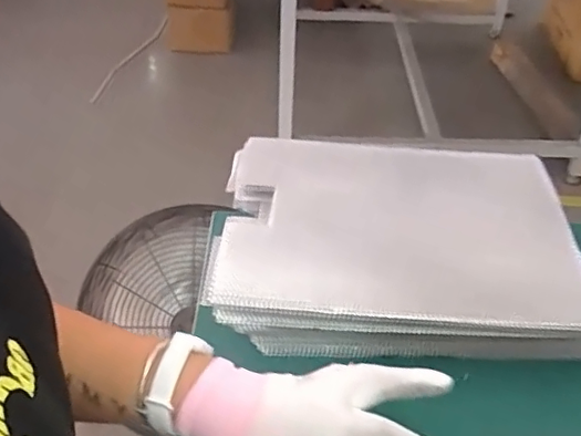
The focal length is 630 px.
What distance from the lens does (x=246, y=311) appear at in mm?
544

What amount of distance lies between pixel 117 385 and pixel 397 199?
326mm

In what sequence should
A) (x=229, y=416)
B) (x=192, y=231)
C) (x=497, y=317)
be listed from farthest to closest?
1. (x=192, y=231)
2. (x=497, y=317)
3. (x=229, y=416)

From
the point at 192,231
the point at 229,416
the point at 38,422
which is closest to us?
the point at 38,422

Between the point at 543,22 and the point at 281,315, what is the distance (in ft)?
8.233

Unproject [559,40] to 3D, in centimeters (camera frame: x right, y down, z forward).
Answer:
(107.7, -71.1, 249.7)

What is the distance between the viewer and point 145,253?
115.1 centimetres

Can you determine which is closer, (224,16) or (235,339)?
(235,339)

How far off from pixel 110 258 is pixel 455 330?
2.628 feet

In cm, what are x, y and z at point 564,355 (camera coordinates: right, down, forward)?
(25.2, 12.7, 57.3)

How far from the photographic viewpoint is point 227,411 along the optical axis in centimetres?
43.0

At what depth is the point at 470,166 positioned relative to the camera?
660 millimetres

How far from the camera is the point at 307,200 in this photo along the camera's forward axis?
639 millimetres

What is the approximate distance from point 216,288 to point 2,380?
266mm

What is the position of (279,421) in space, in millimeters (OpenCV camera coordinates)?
(-7, 137, 423)

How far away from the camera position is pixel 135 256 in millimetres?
1163

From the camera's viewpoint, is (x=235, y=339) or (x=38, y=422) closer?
(x=38, y=422)

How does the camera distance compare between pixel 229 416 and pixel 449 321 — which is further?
pixel 449 321

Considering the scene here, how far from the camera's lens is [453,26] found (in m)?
2.604

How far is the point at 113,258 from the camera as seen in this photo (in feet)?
3.848

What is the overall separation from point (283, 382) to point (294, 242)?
0.186 m

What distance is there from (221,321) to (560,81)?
2239 mm

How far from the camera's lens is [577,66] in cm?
241.4
